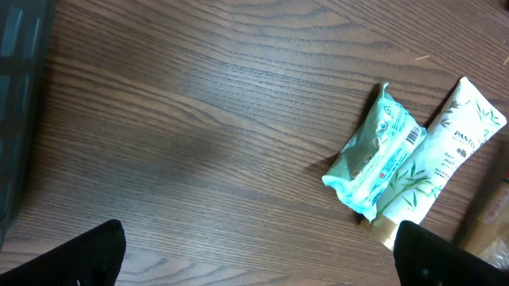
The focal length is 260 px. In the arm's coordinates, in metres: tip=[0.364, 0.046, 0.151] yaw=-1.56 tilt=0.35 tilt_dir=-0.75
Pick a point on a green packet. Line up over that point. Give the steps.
Green packet: at (386, 139)
Spot straight below the gripper: (214, 145)
Error right in the image ≈ 0.170 m
Error up in the image ≈ 0.004 m
Image right, in the arm's axes = (cos(yaw), sin(yaw)) = (cos(-1.56), sin(-1.56)) = (0.011, -1.000)
Image up, in the arm's axes = (-sin(yaw), cos(yaw)) = (1.000, 0.011)
Move = error right · image right + error up · image up = 0.170 · (0.011, -1.000) + 0.004 · (1.000, 0.011) = (0.006, -0.170) m
New position = tip + move = (0.364, 0.046) + (0.006, -0.170) = (0.370, -0.124) m
Distance to move = √(0.006² + (-0.170)²) = 0.170 m
Lined up before the move (within 0.02 m)? 0.170 ≥ 0.02, so no
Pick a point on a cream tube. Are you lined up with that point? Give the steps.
Cream tube: at (469, 120)
Spot straight below the gripper: (214, 145)
Error right in the image ≈ 0.284 m
Error up in the image ≈ 0.021 m
Image right, in the arm's axes = (cos(yaw), sin(yaw)) = (cos(-1.56), sin(-1.56)) = (0.011, -1.000)
Image up, in the arm's axes = (-sin(yaw), cos(yaw)) = (1.000, 0.011)
Move = error right · image right + error up · image up = 0.284 · (0.011, -1.000) + 0.021 · (1.000, 0.011) = (0.024, -0.284) m
New position = tip + move = (0.364, 0.046) + (0.024, -0.284) = (0.388, -0.238) m
Distance to move = √(0.024² + (-0.284)²) = 0.285 m
Lined up (within 0.02 m)? 0.285 ≥ 0.02, so no
